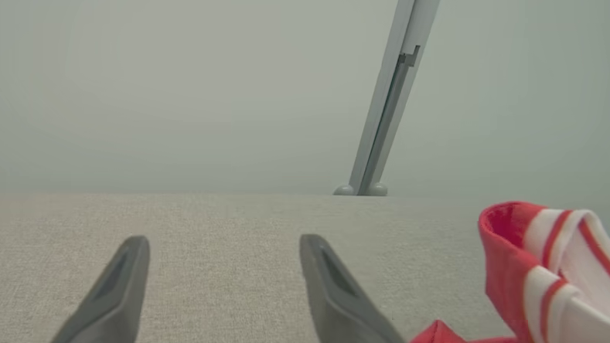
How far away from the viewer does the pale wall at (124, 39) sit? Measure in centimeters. around 54.8 cm
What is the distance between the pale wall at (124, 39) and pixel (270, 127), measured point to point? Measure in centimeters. around 27.7 cm
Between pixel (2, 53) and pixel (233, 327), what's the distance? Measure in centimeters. around 54.9 cm
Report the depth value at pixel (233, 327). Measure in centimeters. around 23.0 cm
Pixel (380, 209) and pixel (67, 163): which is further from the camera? pixel (67, 163)
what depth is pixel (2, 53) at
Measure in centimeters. around 49.5 cm
